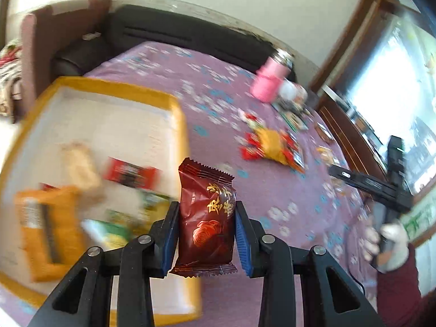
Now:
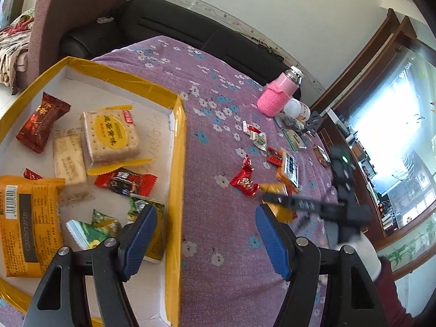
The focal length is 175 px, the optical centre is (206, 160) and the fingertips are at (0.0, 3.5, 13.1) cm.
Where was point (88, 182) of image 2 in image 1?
[100, 185]
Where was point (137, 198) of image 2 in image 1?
[147, 193]
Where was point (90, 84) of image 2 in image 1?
[87, 99]
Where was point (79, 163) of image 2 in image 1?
[89, 170]
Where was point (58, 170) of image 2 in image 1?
[70, 178]
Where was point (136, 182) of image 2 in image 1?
[145, 179]
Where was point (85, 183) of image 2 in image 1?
[97, 186]
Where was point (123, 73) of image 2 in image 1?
[118, 84]
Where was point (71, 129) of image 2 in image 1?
[77, 141]
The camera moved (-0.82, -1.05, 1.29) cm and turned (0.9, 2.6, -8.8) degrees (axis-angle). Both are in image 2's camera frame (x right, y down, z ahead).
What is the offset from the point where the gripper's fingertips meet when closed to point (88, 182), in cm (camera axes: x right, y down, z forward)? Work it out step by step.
Match in image 1: (100, 185)
Lens distortion: too large to triangulate
Depth ≈ 15.0 cm
Right of the camera ≈ -12.2 cm
Down from the camera ≈ 2.2 cm
From the fingertips = (right, down, depth) − fingertips = (-12.2, 2.2, 15.0) − (0.0, 3.5, 13.1) = (-12.2, -1.3, 1.9) cm
Would the fingertips close on that exact spot? no
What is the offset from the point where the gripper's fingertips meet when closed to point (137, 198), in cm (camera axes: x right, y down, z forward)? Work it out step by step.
Match in image 1: (147, 193)
Lens distortion: too large to triangulate
Depth ≈ 15.4 cm
Right of the camera ≈ -6.6 cm
Down from the camera ≈ 3.6 cm
From the fingertips = (right, down, depth) − fingertips = (-6.6, 3.6, 15.4) − (0.0, 3.5, 13.1) = (-6.6, 0.1, 2.3) cm
Would the fingertips close on that exact spot? no
